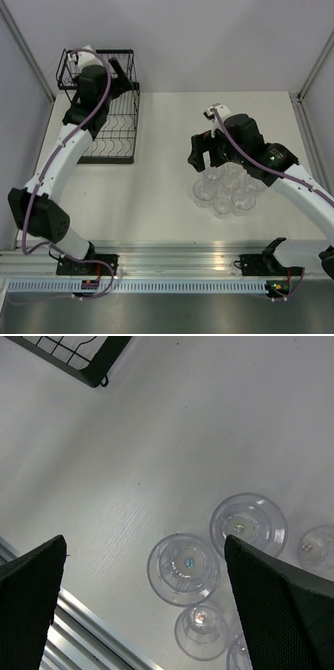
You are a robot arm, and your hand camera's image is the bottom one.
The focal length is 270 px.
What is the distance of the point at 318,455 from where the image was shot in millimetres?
387

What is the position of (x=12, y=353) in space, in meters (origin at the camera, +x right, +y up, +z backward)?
(-0.285, 0.277, -0.481)

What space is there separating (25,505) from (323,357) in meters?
0.510

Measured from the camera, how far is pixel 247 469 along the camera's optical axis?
1.308 feet

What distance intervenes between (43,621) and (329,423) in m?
0.423

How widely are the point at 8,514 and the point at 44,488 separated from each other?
0.261ft

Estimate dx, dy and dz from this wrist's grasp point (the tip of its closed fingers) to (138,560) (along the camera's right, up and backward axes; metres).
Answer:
(-0.031, -0.065, -0.260)

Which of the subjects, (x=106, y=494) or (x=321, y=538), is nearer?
(x=321, y=538)

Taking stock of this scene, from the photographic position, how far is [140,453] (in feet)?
1.394

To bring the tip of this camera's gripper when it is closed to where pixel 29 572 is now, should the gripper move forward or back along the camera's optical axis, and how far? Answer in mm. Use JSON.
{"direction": "back", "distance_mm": 49}

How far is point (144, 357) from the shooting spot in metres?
0.440

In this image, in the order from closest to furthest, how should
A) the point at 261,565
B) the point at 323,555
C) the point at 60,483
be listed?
the point at 261,565
the point at 323,555
the point at 60,483

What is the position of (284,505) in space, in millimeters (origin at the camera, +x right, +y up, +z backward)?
(161, -4, -387)

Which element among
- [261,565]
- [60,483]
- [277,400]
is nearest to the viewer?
[261,565]

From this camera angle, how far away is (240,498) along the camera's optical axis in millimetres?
396

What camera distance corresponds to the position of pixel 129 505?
41.9 centimetres

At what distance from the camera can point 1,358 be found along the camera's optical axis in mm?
484

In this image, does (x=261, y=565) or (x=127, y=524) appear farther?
(x=127, y=524)

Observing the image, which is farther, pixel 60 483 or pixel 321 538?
pixel 60 483

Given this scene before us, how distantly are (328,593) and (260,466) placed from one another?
34.3 cm

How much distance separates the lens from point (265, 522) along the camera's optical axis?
38.8 centimetres

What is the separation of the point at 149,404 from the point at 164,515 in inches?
7.06

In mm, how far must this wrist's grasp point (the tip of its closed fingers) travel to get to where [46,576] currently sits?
53

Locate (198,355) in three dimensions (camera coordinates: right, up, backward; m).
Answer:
(0.048, 0.229, -0.427)

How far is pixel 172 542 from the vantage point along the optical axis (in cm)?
40.4

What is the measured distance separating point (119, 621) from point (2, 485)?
1.002 ft

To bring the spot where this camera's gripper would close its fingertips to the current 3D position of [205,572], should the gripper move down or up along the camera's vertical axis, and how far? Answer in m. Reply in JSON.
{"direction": "down", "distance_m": 0.078}
